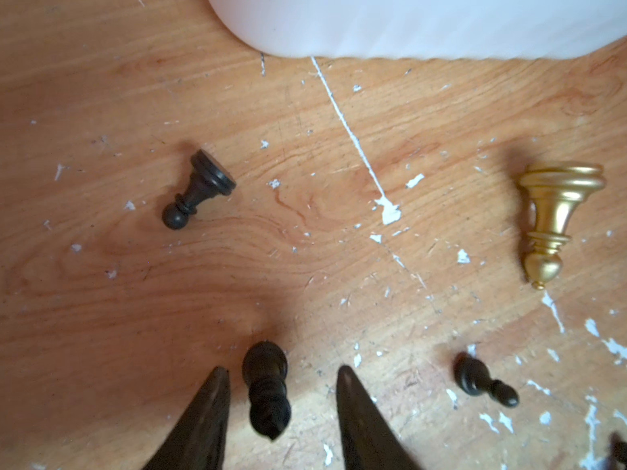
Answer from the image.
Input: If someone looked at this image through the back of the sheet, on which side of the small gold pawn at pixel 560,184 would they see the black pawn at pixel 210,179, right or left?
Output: Right
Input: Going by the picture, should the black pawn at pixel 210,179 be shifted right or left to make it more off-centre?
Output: Left
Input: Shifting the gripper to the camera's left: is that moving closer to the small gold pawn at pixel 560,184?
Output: No
